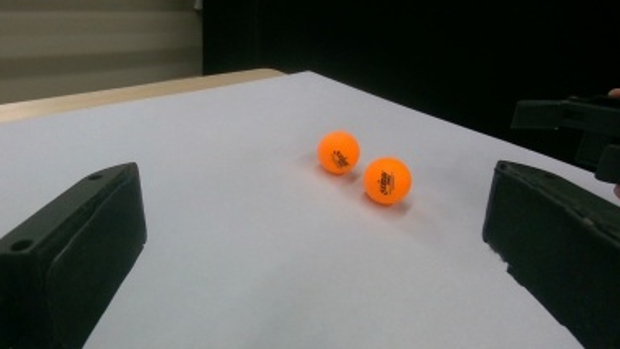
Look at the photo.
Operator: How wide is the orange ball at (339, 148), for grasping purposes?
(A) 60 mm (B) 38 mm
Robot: (B) 38 mm
